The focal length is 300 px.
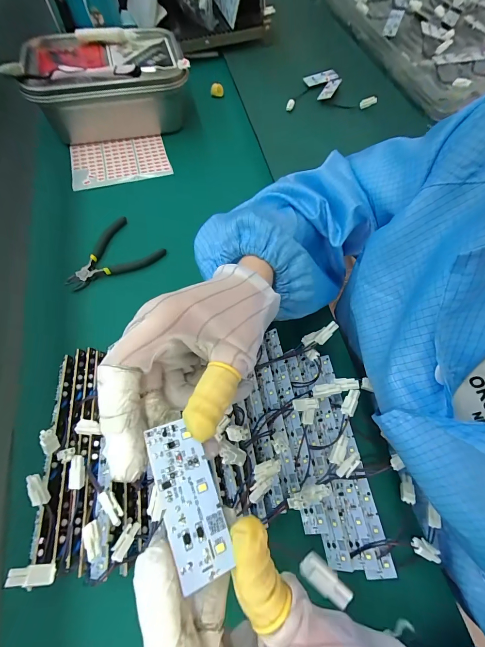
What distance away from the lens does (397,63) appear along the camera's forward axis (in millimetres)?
552

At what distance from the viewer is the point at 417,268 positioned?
0.753ft

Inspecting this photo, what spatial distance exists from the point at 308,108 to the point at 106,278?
46.1 centimetres

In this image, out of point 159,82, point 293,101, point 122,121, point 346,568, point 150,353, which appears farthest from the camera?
point 293,101

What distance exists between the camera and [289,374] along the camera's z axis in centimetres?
31.9

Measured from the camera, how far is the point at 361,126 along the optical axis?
529 millimetres

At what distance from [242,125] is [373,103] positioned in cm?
23.7

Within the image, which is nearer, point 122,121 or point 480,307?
point 480,307

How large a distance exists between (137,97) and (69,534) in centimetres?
54.3

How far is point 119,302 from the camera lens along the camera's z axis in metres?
0.385

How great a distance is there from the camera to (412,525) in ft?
0.923

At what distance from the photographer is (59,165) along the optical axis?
48.8 cm

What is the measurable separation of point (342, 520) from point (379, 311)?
0.185 meters

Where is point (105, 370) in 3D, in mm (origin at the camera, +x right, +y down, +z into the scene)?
(-62, 21, 135)

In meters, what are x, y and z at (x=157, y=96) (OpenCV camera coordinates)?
(-0.129, -0.342, 0.450)

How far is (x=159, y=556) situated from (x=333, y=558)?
8.12 inches

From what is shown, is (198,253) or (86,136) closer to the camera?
(198,253)

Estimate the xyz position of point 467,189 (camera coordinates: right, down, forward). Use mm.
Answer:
(150, -89, 199)

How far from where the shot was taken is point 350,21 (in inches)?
24.00

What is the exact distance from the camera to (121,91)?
1.406 ft

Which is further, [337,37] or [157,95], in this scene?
[337,37]

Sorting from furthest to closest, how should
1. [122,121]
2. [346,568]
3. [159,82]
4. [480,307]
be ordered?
[122,121] > [159,82] > [346,568] > [480,307]

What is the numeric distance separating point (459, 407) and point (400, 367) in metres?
0.046
